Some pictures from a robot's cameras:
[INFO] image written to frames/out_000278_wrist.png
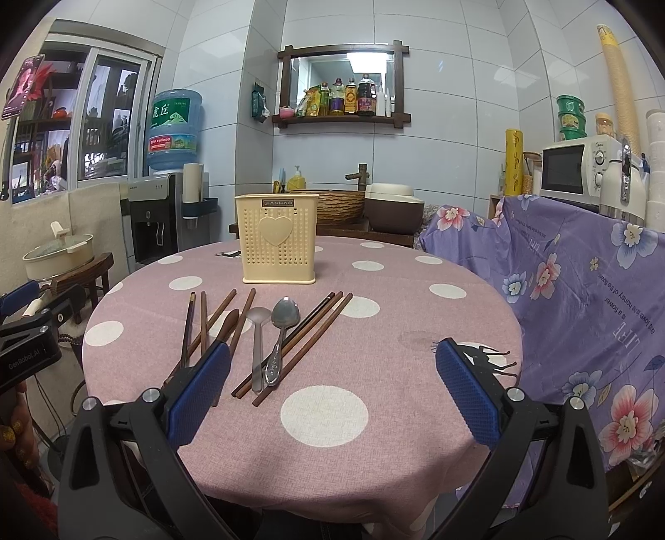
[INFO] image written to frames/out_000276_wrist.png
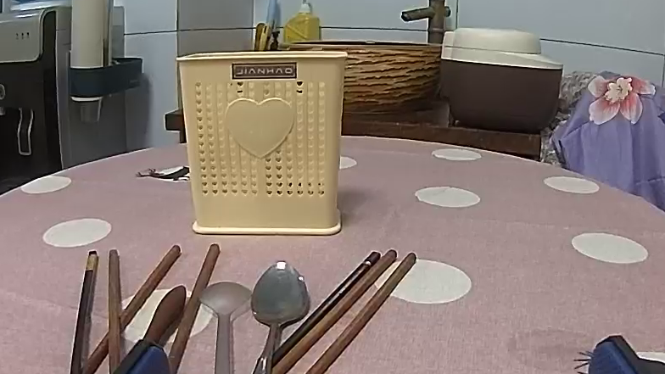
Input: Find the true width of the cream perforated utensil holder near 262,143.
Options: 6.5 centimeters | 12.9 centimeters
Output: 12.9 centimeters
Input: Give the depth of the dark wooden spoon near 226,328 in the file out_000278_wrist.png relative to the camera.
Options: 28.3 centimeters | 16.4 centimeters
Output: 28.3 centimeters
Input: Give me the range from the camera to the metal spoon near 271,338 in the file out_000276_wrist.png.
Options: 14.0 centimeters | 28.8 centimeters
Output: 28.8 centimeters
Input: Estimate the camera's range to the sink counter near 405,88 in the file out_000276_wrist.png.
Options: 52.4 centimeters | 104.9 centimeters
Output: 104.9 centimeters
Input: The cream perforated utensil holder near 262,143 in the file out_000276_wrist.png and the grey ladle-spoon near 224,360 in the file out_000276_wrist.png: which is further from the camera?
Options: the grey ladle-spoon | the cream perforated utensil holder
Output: the cream perforated utensil holder
